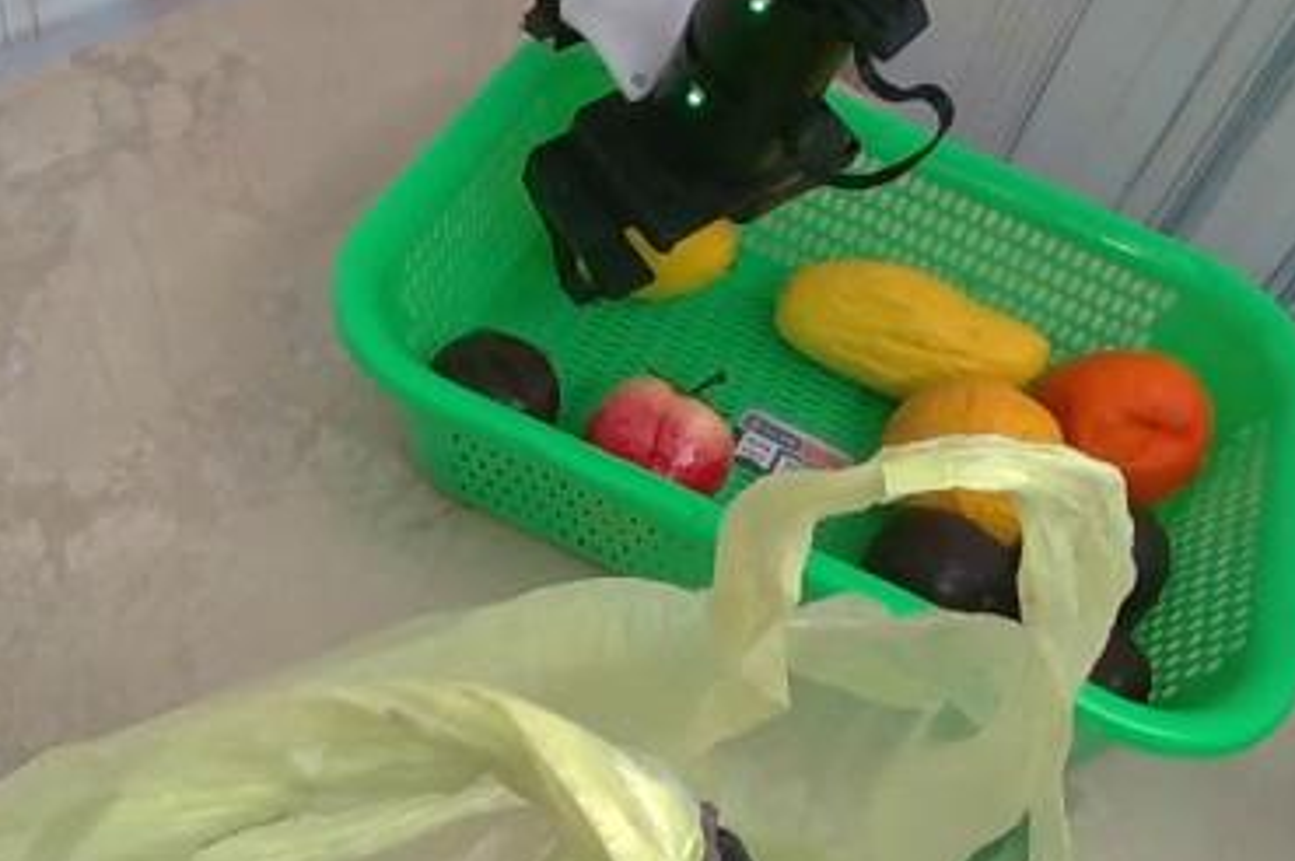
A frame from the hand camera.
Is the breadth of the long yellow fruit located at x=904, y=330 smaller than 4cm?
nope
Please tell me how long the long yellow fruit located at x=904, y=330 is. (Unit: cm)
11.5
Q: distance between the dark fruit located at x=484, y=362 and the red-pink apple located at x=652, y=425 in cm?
7.0
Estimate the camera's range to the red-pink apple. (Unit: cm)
53.6
